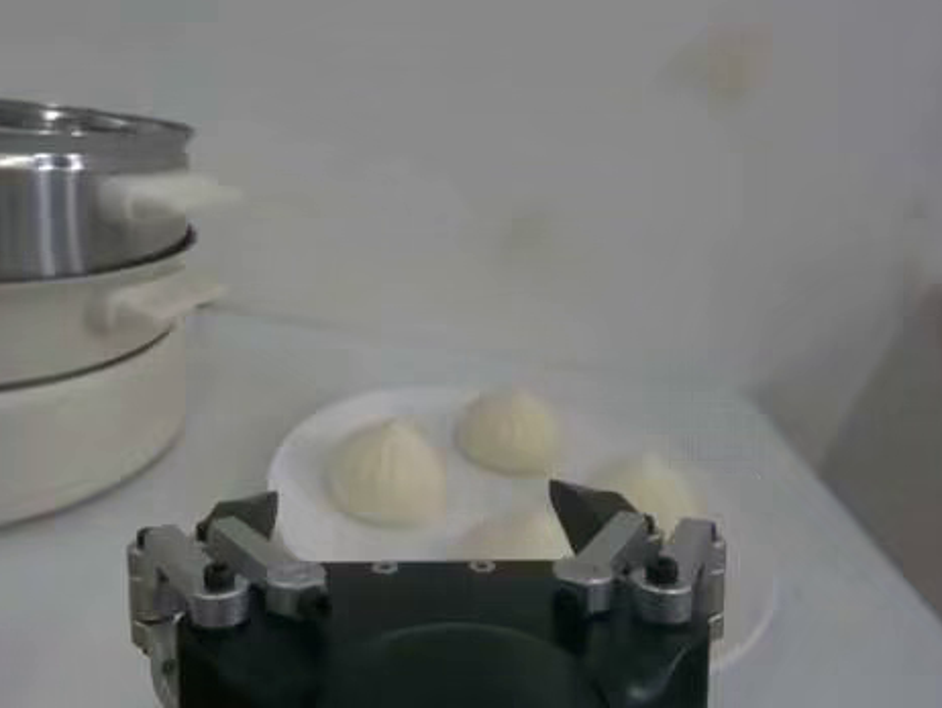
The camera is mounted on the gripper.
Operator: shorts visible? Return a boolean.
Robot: False
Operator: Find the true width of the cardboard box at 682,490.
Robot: I can't see the cardboard box here.
